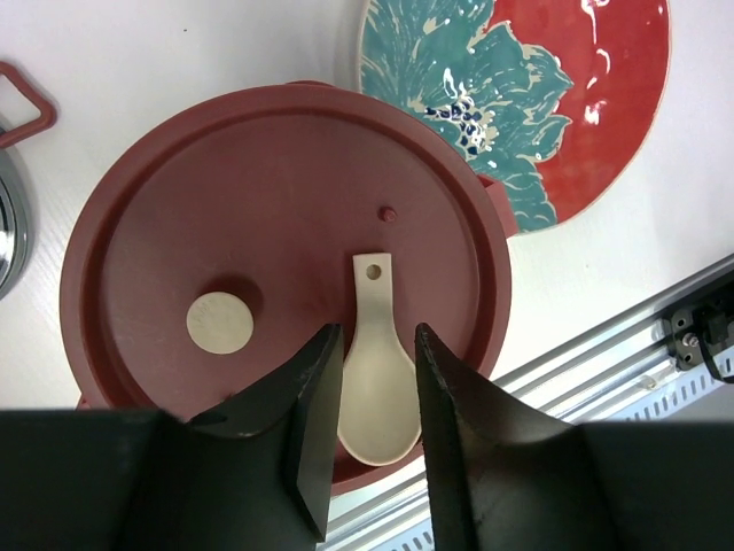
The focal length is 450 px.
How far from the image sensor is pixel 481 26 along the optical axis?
28.0 cm

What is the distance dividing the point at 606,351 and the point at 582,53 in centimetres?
24.8

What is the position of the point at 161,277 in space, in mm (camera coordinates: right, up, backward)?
(-66, 0, -140)

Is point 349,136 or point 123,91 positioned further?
point 123,91

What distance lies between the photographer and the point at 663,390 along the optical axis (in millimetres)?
427

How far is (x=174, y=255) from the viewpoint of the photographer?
0.139 metres

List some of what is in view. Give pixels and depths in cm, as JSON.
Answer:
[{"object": "closed lunch box", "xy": [229, 207], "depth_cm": 13.8}, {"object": "cream spoon", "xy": [376, 390], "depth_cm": 16.1}]

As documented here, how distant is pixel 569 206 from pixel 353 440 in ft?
0.796

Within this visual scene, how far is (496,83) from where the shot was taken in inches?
11.55

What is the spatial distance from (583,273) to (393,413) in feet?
0.881

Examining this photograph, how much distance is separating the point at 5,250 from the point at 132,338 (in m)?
0.182

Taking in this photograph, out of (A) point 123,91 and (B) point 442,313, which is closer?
(B) point 442,313

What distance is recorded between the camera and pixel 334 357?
0.121 metres

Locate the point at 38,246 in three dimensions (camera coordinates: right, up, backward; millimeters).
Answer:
(-204, 18, -270)

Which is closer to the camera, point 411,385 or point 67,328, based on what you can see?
point 67,328

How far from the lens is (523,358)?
380 millimetres

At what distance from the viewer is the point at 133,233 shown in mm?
134

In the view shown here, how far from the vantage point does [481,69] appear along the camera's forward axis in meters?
0.288
